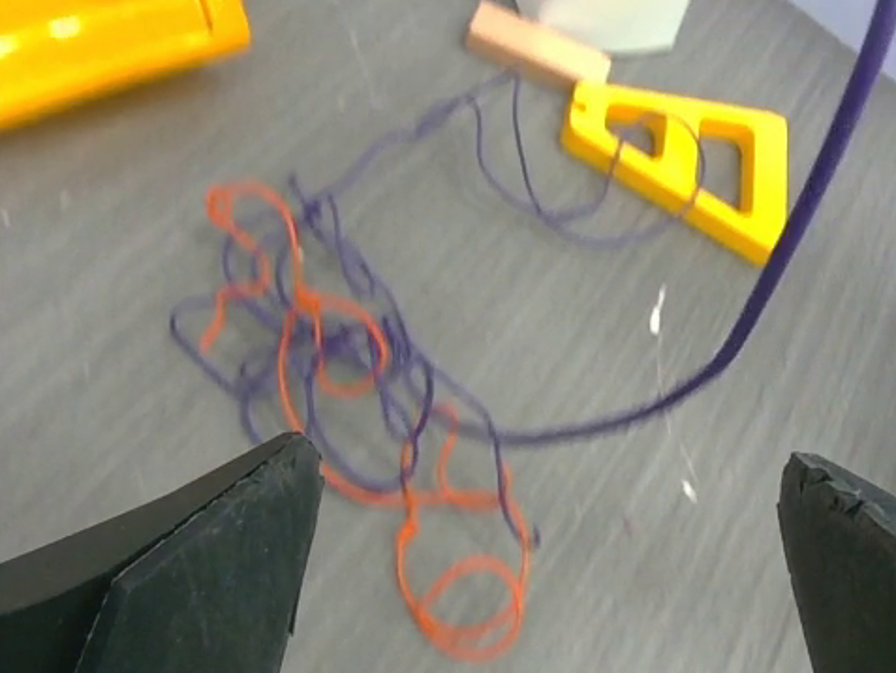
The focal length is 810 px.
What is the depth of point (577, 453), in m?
0.346
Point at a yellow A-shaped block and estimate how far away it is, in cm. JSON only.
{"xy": [682, 119], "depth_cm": 43.3}
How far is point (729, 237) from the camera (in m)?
0.420
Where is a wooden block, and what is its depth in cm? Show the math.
Pixel: (526, 47)
Opposite edges: (472, 22), (599, 80)
Apparent size = √((599 − 472)² + (80 − 22)²) = 140 px
Physical size ≈ 7.2 cm
Distance from the camera = focal length × physical size / apparent size = 810 × 7.2 / 140 = 41.7 cm
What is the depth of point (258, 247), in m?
0.337
